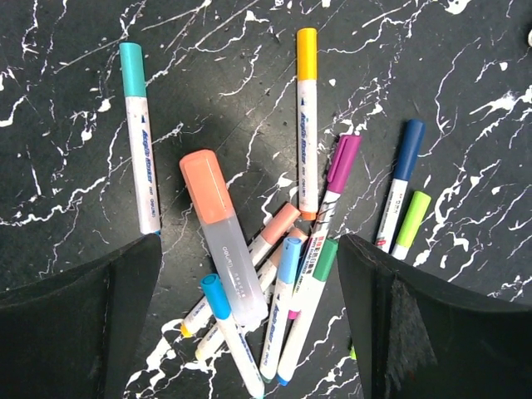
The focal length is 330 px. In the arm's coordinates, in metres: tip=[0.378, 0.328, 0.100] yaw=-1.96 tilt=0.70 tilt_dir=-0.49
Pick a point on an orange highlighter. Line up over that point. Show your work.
Orange highlighter: pixel (220, 233)
Spot straight below the gripper: (241, 205)
Error right in the picture ≈ -0.014 m
Error up in the picture ≈ -0.014 m
Picture right, in the arm's axes = (cos(yaw), sin(yaw)) = (cos(-1.96), sin(-1.96)) = (-0.379, -0.925)
Picture up, in the arm's axes = (-sin(yaw), cos(yaw)) = (0.925, -0.379)
Move = error right * picture right + error up * picture up = -0.014 * (-0.379, -0.925) + (-0.014) * (0.925, -0.379) = (-0.008, 0.018) m
New position = tip + move = (0.378, 0.328) + (-0.008, 0.018) = (0.370, 0.346) m
Distance to move = sqrt((-0.008)^2 + 0.018^2) = 0.01970 m
Lined up already (within 0.02 m)? 0.01970 < 0.02, so yes
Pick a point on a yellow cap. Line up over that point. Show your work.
Yellow cap: pixel (307, 51)
Spot straight below the gripper: (241, 205)
Error right in the picture ≈ 0.041 m
Error up in the picture ≈ 0.099 m
Picture right, in the arm's axes = (cos(yaw), sin(yaw)) = (cos(-1.96), sin(-1.96)) = (-0.379, -0.925)
Picture up, in the arm's axes = (-sin(yaw), cos(yaw)) = (0.925, -0.379)
Move = error right * picture right + error up * picture up = 0.041 * (-0.379, -0.925) + 0.099 * (0.925, -0.379) = (0.076, -0.075) m
New position = tip + move = (0.378, 0.328) + (0.076, -0.075) = (0.454, 0.253) m
Distance to move = sqrt(0.076^2 + (-0.075)^2) = 0.107 m
Lined up already (within 0.02 m)? 0.107 >= 0.02, so no
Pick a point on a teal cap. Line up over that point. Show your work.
Teal cap: pixel (130, 62)
Spot straight below the gripper: (241, 205)
Error right in the picture ≈ -0.065 m
Error up in the picture ≈ 0.089 m
Picture right, in the arm's axes = (cos(yaw), sin(yaw)) = (cos(-1.96), sin(-1.96)) = (-0.379, -0.925)
Picture up, in the arm's axes = (-sin(yaw), cos(yaw)) = (0.925, -0.379)
Move = error right * picture right + error up * picture up = -0.065 * (-0.379, -0.925) + 0.089 * (0.925, -0.379) = (0.107, 0.026) m
New position = tip + move = (0.378, 0.328) + (0.107, 0.026) = (0.485, 0.354) m
Distance to move = sqrt(0.107^2 + 0.026^2) = 0.110 m
Lined up already (within 0.02 m)? 0.110 >= 0.02, so no
